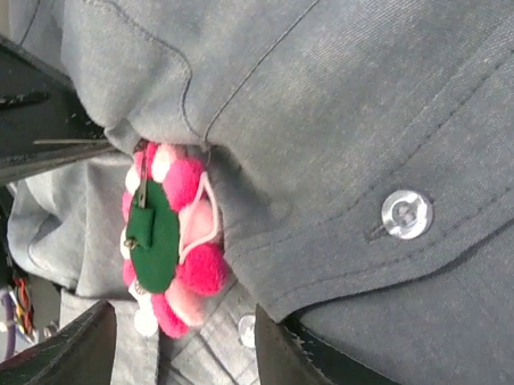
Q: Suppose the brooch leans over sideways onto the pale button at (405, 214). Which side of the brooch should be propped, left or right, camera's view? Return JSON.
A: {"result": "right"}
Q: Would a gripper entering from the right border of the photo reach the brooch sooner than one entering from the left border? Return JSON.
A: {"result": "no"}
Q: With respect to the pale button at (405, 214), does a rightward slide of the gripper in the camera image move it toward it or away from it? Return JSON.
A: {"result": "toward it"}
